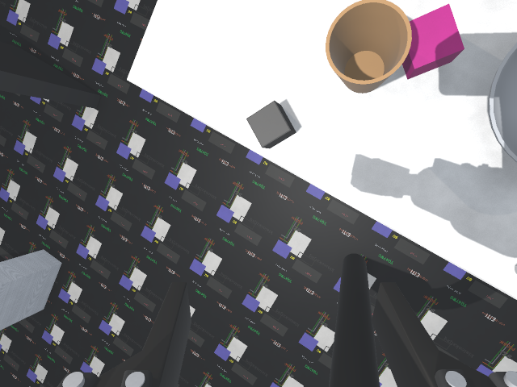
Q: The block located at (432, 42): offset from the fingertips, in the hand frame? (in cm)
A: right: 15.0cm, up: 7.9cm and forward: 23.5cm
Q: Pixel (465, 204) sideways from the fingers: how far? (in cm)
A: right: 20.7cm
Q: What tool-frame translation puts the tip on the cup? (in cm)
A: right: 10.4cm, up: 7.7cm and forward: 27.3cm
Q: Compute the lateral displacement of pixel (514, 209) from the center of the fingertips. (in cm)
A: right: 24.8cm
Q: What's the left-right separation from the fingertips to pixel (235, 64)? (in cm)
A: left: 3.4cm
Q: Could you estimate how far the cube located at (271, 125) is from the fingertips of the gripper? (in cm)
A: about 25.6cm
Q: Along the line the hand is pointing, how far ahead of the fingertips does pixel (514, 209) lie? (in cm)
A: about 19.4cm
